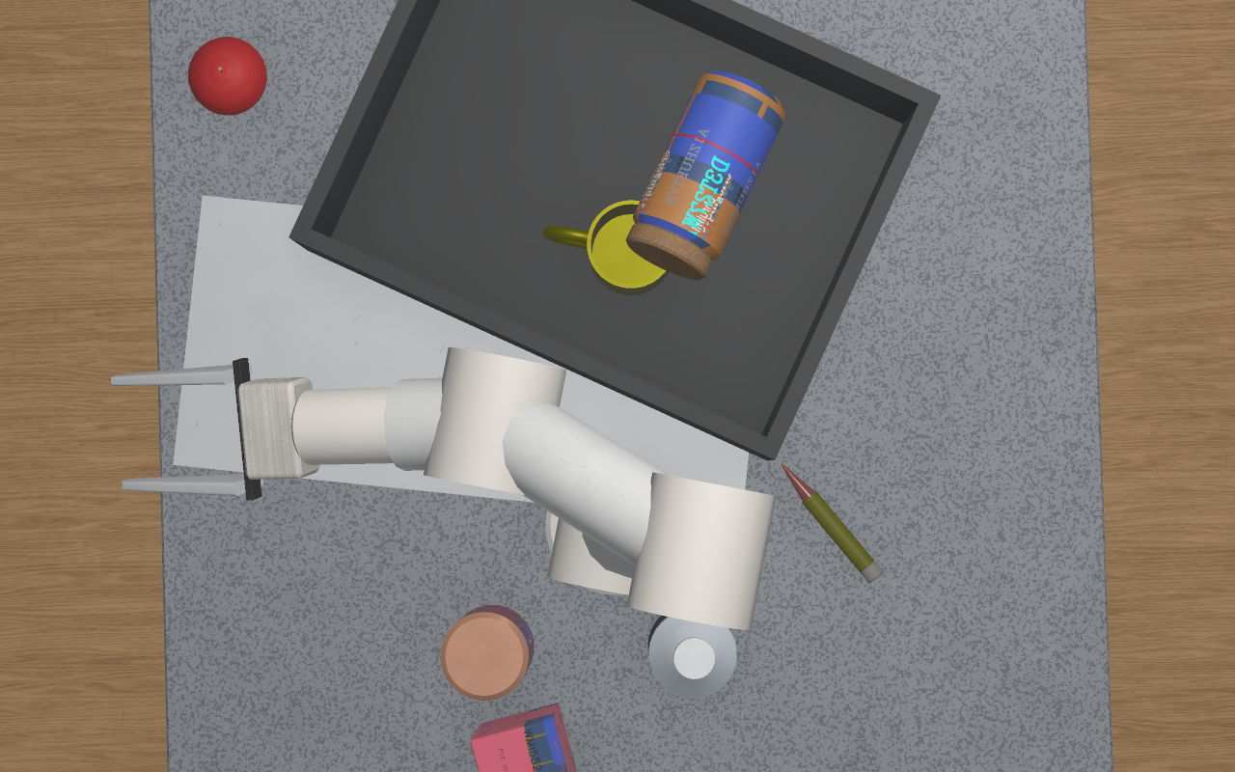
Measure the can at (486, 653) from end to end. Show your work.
Real size ≈ 7.4 cm
Opposite edges: (453, 687), (522, 618)
Apparent size = √((522 - 453)² + (687 - 618)²) = 98 px
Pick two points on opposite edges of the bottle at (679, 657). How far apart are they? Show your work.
Real size ≈ 6.4 cm
Opposite edges: (649, 652), (733, 667)
Apparent size = √((733 - 649)² + (667 - 652)²) = 85 px
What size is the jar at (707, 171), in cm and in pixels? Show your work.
Real size ≈ 15.4 cm
Opposite edges: (660, 268), (751, 81)
Apparent size = √((751 - 660)² + (268 - 81)²) = 208 px
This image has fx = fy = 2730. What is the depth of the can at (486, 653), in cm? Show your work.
Distance = focal length × real size / apparent size = 2730 × 7.4 / 98 = 206.1 cm
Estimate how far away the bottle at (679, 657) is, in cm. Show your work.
Distance = focal length × real size / apparent size = 2730 × 6.4 / 85 = 205.6 cm
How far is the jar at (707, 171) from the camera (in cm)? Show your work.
Distance = focal length × real size / apparent size = 2730 × 15.4 / 208 = 202.1 cm
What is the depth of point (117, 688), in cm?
304.5
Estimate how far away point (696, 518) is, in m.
1.763
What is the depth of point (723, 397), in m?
2.156
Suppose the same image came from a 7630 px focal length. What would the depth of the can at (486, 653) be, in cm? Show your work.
Distance = focal length × real size / apparent size = 7630 × 7.4 / 98 = 576.1 cm
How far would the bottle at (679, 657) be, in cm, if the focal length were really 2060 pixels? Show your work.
Distance = focal length × real size / apparent size = 2060 × 6.4 / 85 = 155.1 cm
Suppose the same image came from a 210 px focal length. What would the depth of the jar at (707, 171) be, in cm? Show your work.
Distance = focal length × real size / apparent size = 210 × 15.4 / 208 = 15.5 cm
